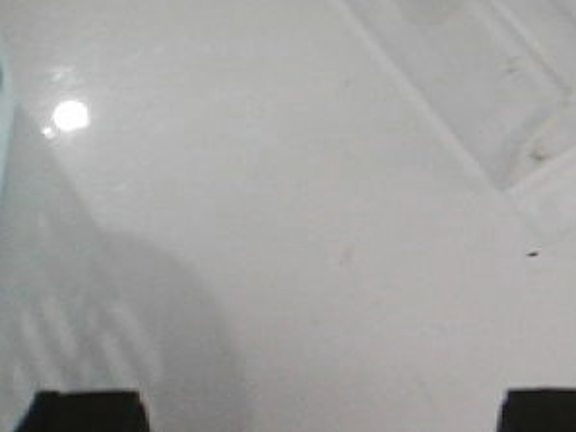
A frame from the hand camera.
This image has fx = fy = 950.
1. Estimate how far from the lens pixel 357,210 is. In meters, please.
0.372 meters.
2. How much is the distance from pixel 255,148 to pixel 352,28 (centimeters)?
7.0 centimeters.
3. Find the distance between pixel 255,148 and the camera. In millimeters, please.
383 millimeters.
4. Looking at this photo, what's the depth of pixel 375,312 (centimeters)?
35.5 centimeters.
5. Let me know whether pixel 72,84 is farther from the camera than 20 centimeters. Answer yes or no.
Yes.
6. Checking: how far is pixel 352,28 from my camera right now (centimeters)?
40.6 centimeters.
